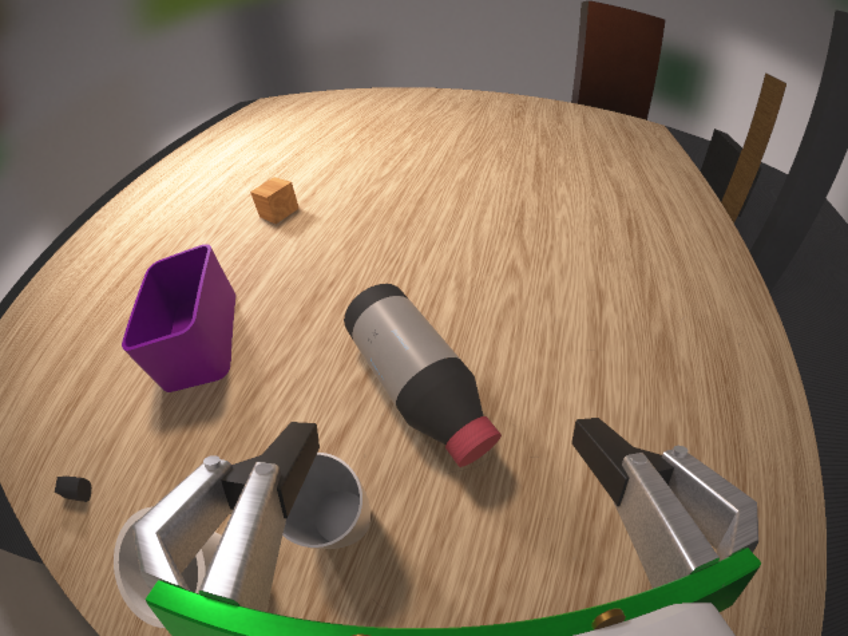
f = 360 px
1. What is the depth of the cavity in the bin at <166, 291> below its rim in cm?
5.7
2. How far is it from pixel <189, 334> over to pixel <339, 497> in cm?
15.0
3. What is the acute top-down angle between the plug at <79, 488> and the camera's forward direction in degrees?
82
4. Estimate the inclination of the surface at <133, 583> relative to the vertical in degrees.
3
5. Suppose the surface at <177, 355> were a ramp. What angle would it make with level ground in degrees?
90
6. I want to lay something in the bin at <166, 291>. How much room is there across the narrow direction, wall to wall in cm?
6.7
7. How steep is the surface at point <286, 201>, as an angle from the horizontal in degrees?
90
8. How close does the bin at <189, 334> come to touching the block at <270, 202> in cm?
11.1
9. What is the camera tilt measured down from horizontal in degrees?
49
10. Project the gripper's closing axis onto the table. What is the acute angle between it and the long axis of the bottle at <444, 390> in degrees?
58
